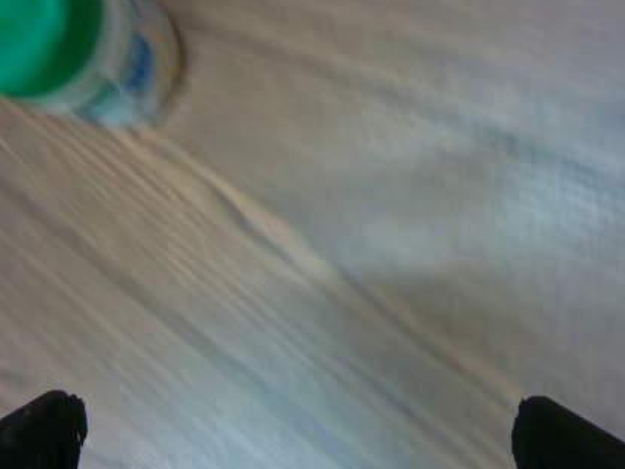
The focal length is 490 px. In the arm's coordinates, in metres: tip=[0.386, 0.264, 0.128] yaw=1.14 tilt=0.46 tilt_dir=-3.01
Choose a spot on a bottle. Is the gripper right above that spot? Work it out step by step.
Bottle: at (43, 37)
Going straight down, the gripper lands at: (386, 304)
Offset right in the image ≈ -0.112 m
Offset up in the image ≈ 0.103 m
Image right, in the arm's axes = (cos(yaw), sin(yaw)) = (cos(1.14), sin(1.14)) = (0.418, 0.909)
Image up, in the arm's axes = (-sin(yaw), cos(yaw)) = (-0.909, 0.418)
Move = offset right * image right + offset up * image up = -0.112 * (0.418, 0.909) + 0.103 * (-0.909, 0.418) = (-0.140, -0.059) m
New position = tip + move = (0.386, 0.264) + (-0.140, -0.059) = (0.246, 0.205) m
Length of the move = sqrt((-0.140)^2 + (-0.059)^2) = 0.152 m
Lined up (within 0.02 m)? 0.152 >= 0.02, so no
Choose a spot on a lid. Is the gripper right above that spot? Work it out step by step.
Lid: at (8, 20)
Going straight down, the gripper lands at: (386, 304)
Offset right in the image ≈ -0.125 m
Offset up in the image ≈ 0.110 m
Image right, in the arm's axes = (cos(yaw), sin(yaw)) = (cos(1.14), sin(1.14)) = (0.418, 0.909)
Image up, in the arm's axes = (-sin(yaw), cos(yaw)) = (-0.909, 0.418)
Move = offset right * image right + offset up * image up = -0.125 * (0.418, 0.909) + 0.110 * (-0.909, 0.418) = (-0.152, -0.068) m
New position = tip + move = (0.386, 0.264) + (-0.152, -0.068) = (0.234, 0.196) m
Length of the move = sqrt((-0.152)^2 + (-0.068)^2) = 0.167 m
Lined up (within 0.02 m)? 0.167 >= 0.02, so no
